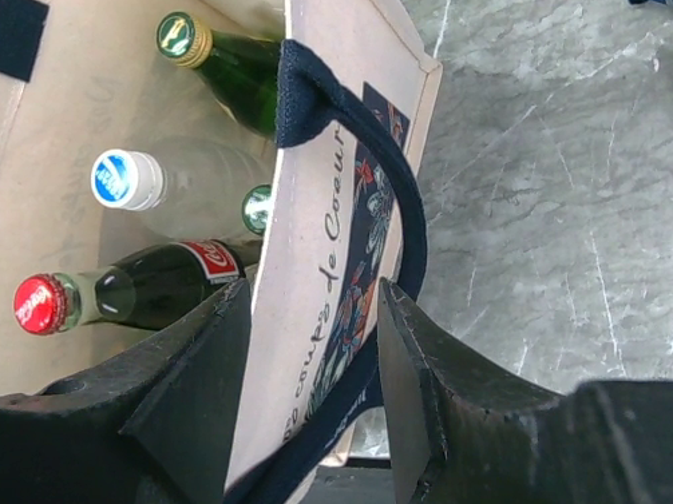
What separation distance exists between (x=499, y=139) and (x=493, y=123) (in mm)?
14

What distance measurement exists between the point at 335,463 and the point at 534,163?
290 millimetres

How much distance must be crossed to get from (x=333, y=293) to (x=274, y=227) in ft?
0.24

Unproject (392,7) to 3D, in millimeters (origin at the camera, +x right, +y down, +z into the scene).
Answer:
(31, -137, 288)

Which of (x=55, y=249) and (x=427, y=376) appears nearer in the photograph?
(x=427, y=376)

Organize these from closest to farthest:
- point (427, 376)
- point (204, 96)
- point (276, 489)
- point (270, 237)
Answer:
point (427, 376) < point (270, 237) < point (276, 489) < point (204, 96)

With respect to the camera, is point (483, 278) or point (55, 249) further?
point (483, 278)

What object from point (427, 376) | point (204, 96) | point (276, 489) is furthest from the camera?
point (204, 96)

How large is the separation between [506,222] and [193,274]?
0.23 metres

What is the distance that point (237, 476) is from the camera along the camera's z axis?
20.4cm

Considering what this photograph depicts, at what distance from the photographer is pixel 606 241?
0.38 m

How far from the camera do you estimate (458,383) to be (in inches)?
3.08

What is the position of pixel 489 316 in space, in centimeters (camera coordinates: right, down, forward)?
(11.7, 4.9, 40.6)

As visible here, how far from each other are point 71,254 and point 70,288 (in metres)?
0.07

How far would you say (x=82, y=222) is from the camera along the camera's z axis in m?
0.31

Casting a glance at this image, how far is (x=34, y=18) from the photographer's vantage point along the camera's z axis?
0.24m

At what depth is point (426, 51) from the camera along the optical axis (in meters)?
0.41

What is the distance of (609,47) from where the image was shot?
37.2 cm

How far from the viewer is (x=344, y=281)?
25.8 cm

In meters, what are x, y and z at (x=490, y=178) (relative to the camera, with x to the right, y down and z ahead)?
(0.118, -0.057, 0.402)

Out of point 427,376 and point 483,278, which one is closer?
point 427,376

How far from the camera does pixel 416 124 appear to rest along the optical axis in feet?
1.35

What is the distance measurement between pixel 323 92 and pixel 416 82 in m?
0.22
